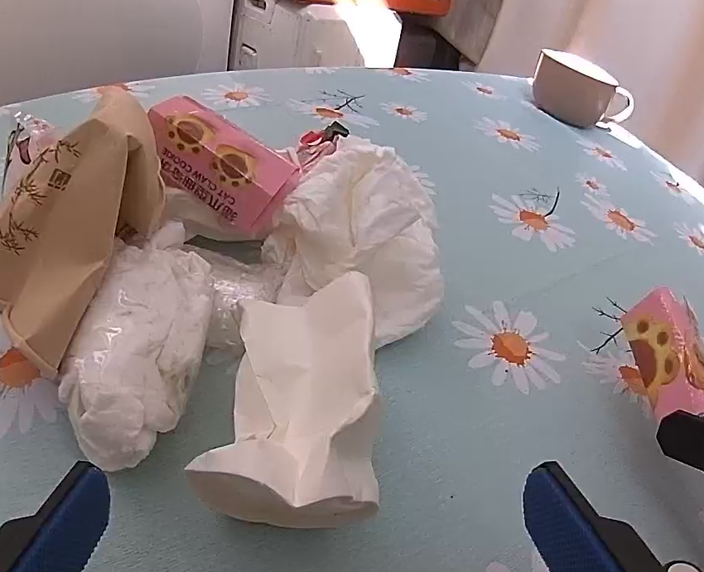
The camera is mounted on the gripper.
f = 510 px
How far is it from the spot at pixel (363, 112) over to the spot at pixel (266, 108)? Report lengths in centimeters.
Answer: 8.1
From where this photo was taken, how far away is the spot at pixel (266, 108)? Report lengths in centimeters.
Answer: 37.6
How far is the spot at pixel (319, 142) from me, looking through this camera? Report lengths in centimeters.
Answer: 24.6
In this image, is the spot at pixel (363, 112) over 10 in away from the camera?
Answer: yep
